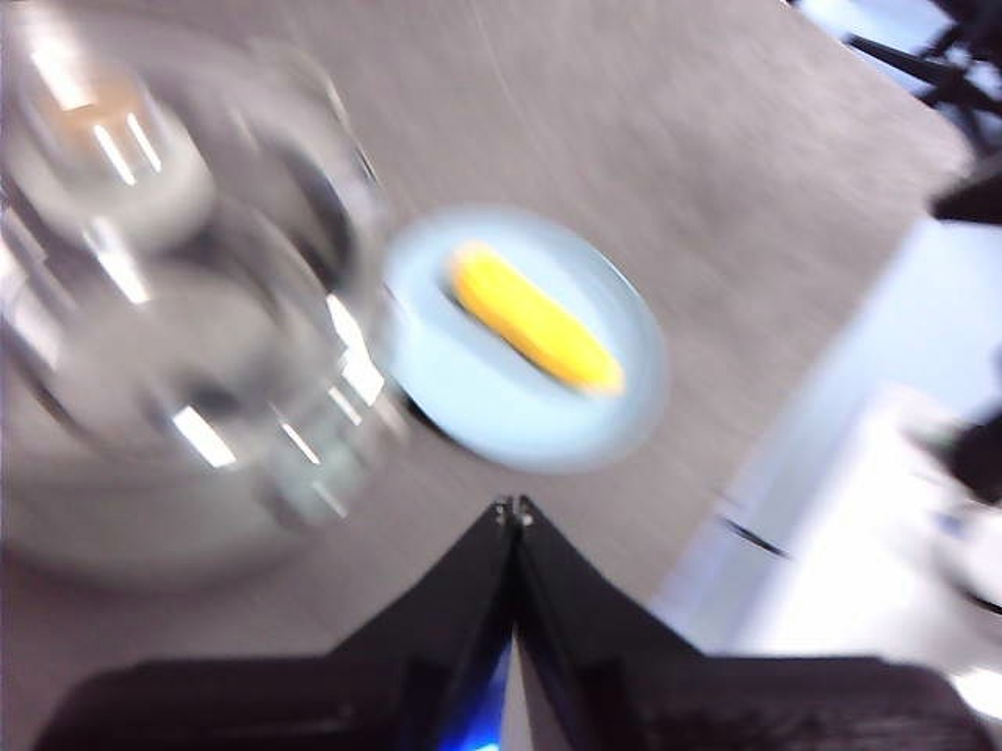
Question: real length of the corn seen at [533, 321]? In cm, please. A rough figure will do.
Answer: I'd put the corn seen at [533, 321] at 15 cm.

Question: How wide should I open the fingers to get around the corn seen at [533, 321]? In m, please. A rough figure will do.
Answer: Just about 0.05 m.

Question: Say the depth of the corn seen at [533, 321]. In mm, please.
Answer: Roughly 491 mm from the viewpoint.

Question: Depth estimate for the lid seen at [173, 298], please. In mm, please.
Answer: 439 mm or so.

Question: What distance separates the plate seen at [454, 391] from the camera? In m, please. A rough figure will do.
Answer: Approximately 0.48 m.

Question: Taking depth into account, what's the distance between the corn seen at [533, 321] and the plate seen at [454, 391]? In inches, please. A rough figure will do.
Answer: The distance is about 3 in.

